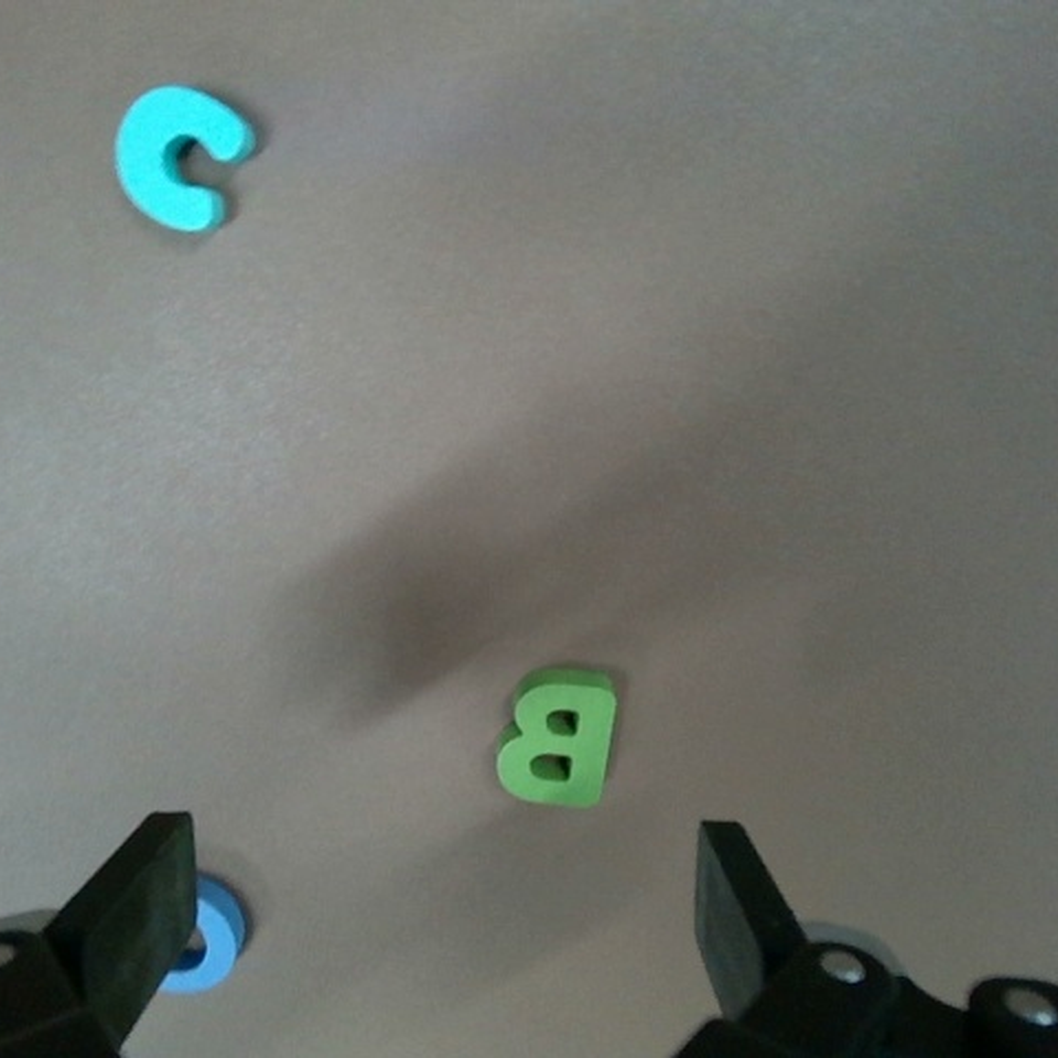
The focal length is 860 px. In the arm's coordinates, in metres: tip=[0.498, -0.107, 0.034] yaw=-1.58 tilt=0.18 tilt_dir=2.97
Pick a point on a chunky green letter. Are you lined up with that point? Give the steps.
Chunky green letter: at (554, 748)
Going straight down, the gripper lands at: (462, 753)
Offset right in the image ≈ 0.022 m
Offset up in the image ≈ 0.005 m
Image right, in the arm's axes = (cos(yaw), sin(yaw)) = (cos(-1.58), sin(-1.58)) = (-0.009, -1.000)
Image up, in the arm's axes = (-sin(yaw), cos(yaw)) = (1.000, -0.009)
Move = offset right × image right + offset up × image up = 0.022 × (-0.009, -1.000) + 0.005 × (1.000, -0.009) = (0.005, -0.022) m
New position = tip + move = (0.498, -0.107) + (0.005, -0.022) = (0.503, -0.129) m
Distance to move = √(0.005² + (-0.022)²) = 0.023 m
Lined up (within 0.02 m)? 0.023 ≥ 0.02, so no
